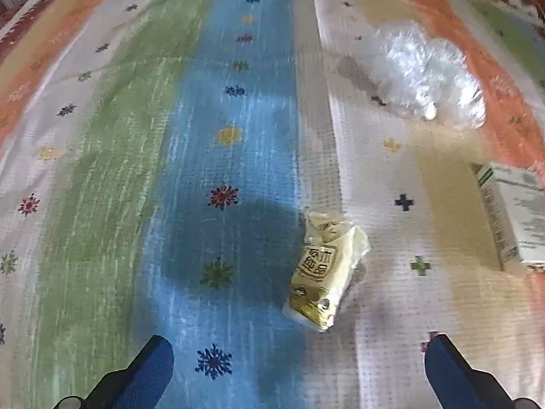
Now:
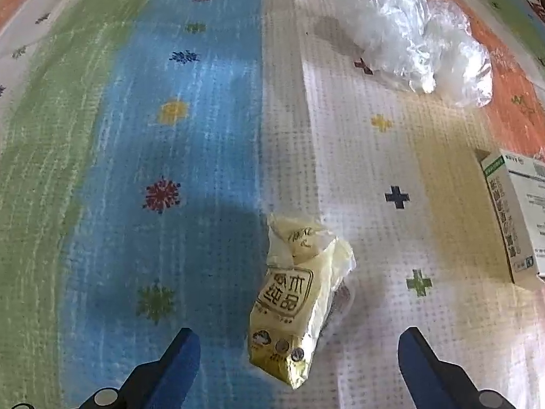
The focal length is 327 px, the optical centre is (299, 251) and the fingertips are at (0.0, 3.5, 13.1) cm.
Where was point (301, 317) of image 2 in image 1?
[328, 278]
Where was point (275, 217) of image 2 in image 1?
[309, 214]
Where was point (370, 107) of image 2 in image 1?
[383, 132]
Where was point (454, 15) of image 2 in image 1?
[450, 52]
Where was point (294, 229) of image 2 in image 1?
[324, 222]
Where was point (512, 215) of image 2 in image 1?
[501, 215]
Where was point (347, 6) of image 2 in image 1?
[363, 50]
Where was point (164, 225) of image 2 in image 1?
[224, 218]
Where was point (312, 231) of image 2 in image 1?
[337, 222]
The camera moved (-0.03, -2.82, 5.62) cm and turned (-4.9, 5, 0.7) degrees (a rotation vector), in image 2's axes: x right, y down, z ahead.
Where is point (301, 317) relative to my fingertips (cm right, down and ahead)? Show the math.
Match in image 1: (328, 278)
Lens distortion: small
With the camera's turn undone = (328, 278) rotated by (4.9, -5, -0.7) degrees = (299, 250)
Parallax in y = 250 - 317 = -67 px
Pixels from centre = 250 - 251 = -1 px
Depth = (focal length · move down - pixels from centre · move ahead) / parallax = (327 · (-2.82) - (-1) · 5.62) / (-67) = (-922.14 - (-5.62)) / (-67) = -916.52 / (-67) = 13.7 cm
Right of the camera = (x - centre x) · depth / focal length = (301 - 299) · 13.7 / 327 = 0.1 cm
Down from the camera = (y - centre y) · depth / focal length = (317 - 251) · 13.7 / 327 = 2.8 cm
Offset = (right, down, depth) - fingertips = (0.1, 2.8, 13.7) - (0.0, 3.5, 13.1) = (0.1, -0.7, 0.6) cm
Between the fingers? maybe
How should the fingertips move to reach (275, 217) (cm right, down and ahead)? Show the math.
Match in image 1: (309, 214)
Lens distortion: small
With the camera's turn undone = (309, 214) rotated by (4.9, -5, -0.7) degrees = (280, 185)
Parallax in y = 185 - 217 = -32 px
Pixels from centre = 185 - 251 = -66 px
Depth = (focal length · move down - pixels from centre · move ahead) / parallax = (327 · (-2.82) - (-66) · 5.62) / (-32) = (-922.14 - (-370.92)) / (-32) = -551.22 / (-32) = 17.2 cm
Right of the camera = (x - centre x) · depth / focal length = (275 - 299) · 17.2 / 327 = -1.3 cm
Down from the camera = (y - centre y) · depth / focal length = (217 - 251) · 17.2 / 327 = -1.8 cm
Offset = (right, down, depth) - fingertips = (-1.3, -1.8, 17.2) - (0.0, 3.5, 13.1) = (-1.3, -5.3, 4.1) cm
Between the fingers? no
